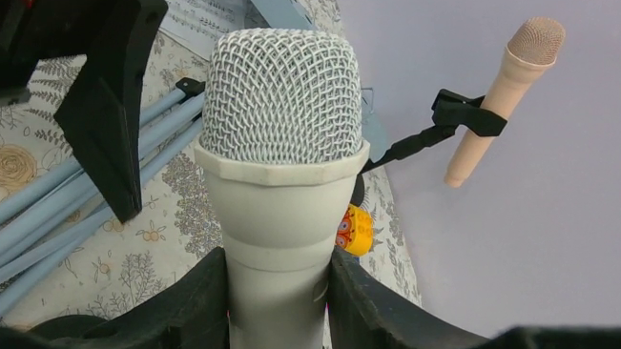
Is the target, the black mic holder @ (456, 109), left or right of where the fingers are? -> Right.
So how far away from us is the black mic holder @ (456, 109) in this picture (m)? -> 0.476 metres.
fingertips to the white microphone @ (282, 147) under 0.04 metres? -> No.
